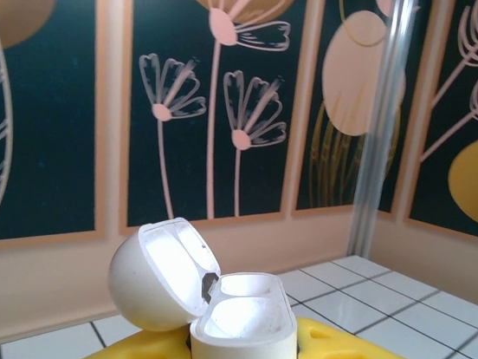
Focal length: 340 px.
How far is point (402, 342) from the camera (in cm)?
47.4
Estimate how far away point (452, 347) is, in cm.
47.8
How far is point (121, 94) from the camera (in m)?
0.442
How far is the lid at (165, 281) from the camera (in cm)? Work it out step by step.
Actual span ≈ 2.3 cm
Edges: (139, 229), (186, 323)
Span in the image = √((186 − 139)² + (323 − 229)²) = 105 px
Distance from the camera = focal length × actual span / span in the image = 340 × 2.3 / 105 = 7.4 cm
